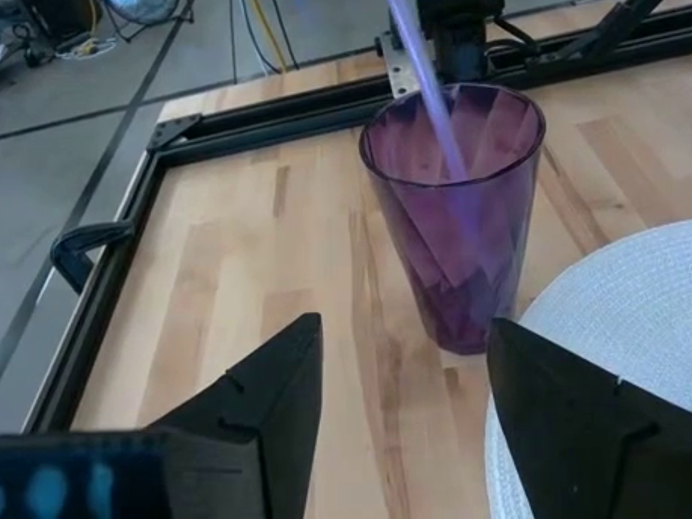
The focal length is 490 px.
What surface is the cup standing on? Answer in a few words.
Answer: A light wooden tabletop
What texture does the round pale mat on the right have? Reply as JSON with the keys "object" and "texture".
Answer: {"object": "round mat", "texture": "woven"}
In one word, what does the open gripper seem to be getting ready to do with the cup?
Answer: Grasping
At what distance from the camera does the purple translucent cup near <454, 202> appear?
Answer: 0.215 m.
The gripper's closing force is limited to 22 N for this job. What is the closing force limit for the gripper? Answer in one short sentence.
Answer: The closing force limit is 22 N.
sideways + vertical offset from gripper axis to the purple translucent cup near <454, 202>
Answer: 0.028 m right and 0.002 m up.
